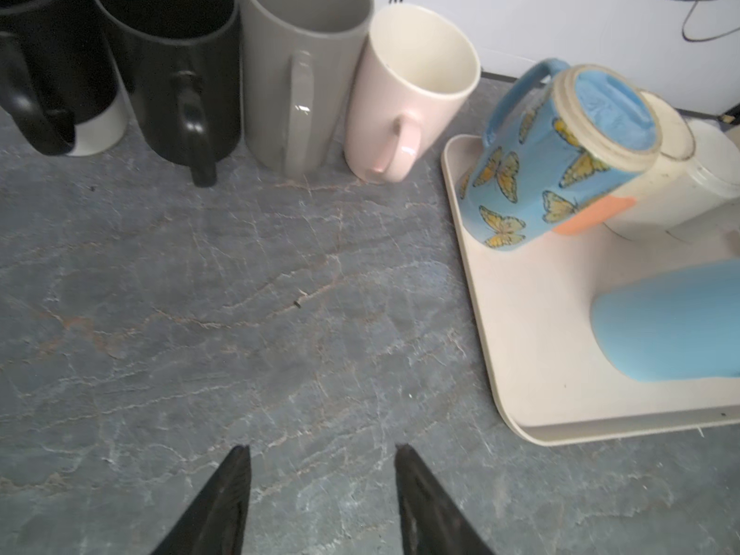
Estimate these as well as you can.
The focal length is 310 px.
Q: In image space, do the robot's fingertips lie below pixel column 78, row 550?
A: No.
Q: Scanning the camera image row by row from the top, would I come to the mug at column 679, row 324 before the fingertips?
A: Yes.
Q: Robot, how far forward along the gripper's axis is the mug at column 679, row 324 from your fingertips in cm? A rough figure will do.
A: 13 centimeters.
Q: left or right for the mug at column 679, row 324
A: Right.
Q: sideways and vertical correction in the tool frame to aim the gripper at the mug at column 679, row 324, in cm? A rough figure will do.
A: Right: 26 centimeters; down: 4 centimeters.
